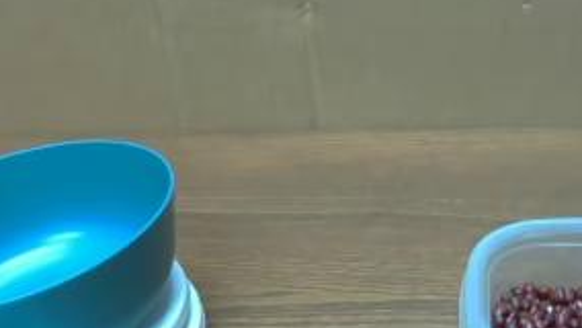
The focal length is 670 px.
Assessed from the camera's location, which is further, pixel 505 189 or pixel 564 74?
pixel 564 74

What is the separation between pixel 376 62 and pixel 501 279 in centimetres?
33.0

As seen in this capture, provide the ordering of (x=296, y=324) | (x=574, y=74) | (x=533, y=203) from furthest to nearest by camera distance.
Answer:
(x=574, y=74) → (x=533, y=203) → (x=296, y=324)

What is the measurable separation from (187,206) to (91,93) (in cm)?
22.9

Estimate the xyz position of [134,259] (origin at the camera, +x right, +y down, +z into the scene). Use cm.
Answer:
(-7.2, 4.4, 30.8)

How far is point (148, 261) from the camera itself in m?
0.320

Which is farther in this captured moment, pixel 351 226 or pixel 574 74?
pixel 574 74

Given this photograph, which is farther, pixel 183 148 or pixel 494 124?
pixel 183 148

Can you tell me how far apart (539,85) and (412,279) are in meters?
0.257

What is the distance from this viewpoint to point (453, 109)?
0.612 m

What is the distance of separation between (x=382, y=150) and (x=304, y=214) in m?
0.119

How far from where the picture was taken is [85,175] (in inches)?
16.43

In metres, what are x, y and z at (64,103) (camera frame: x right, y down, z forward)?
(-0.245, -0.066, 0.717)

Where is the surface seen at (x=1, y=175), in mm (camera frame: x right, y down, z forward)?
(-180, 7, 411)

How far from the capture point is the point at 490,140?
1.931ft

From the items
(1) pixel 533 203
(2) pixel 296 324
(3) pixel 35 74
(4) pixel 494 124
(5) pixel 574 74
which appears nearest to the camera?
(2) pixel 296 324

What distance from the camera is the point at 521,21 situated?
563 mm

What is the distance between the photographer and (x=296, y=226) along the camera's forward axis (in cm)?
49.6

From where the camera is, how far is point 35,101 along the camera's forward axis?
72.6 centimetres

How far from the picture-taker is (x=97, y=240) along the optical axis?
0.419 m

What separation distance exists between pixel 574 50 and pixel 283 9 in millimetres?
256

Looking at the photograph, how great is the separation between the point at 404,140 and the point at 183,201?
8.21 inches

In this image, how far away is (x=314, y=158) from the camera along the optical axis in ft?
1.964
